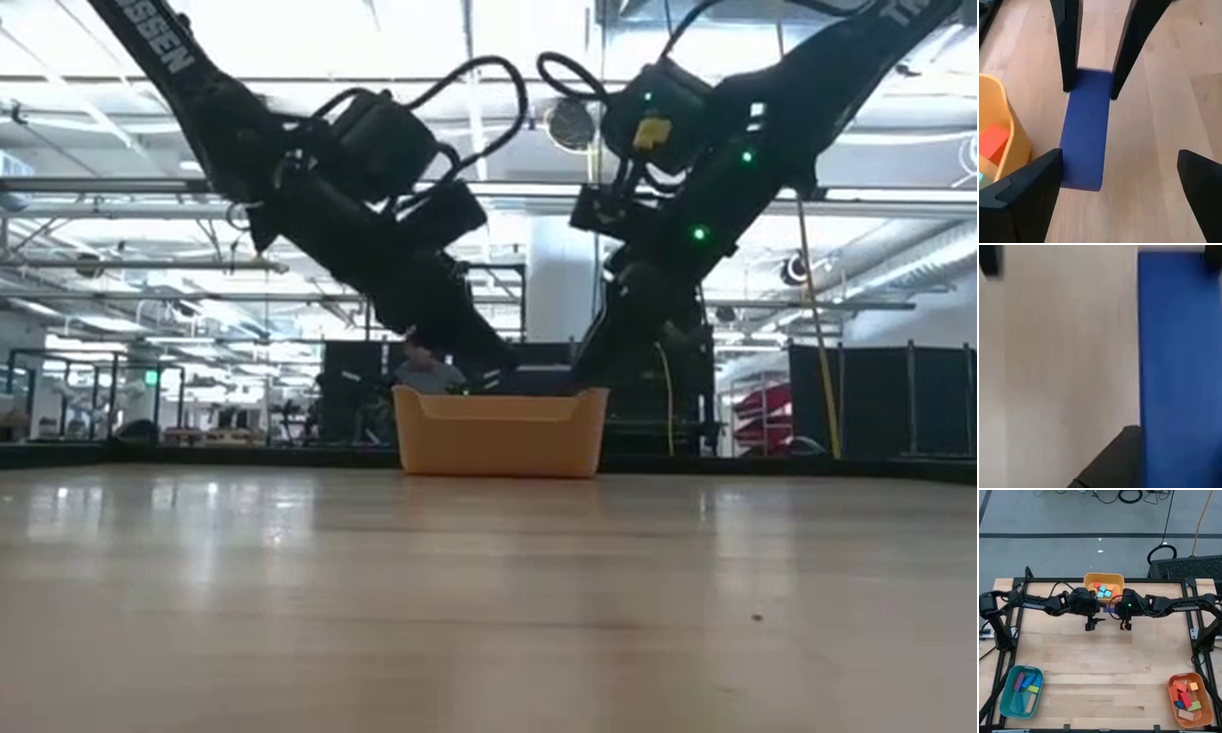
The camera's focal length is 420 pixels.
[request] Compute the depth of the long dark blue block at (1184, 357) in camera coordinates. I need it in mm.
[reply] 112 millimeters
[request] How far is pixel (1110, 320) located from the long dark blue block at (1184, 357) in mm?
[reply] 105 millimeters
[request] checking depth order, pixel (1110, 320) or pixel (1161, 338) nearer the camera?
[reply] Pixel (1161, 338)
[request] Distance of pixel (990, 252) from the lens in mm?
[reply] 110 millimeters
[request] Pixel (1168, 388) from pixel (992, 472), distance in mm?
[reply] 100 millimeters
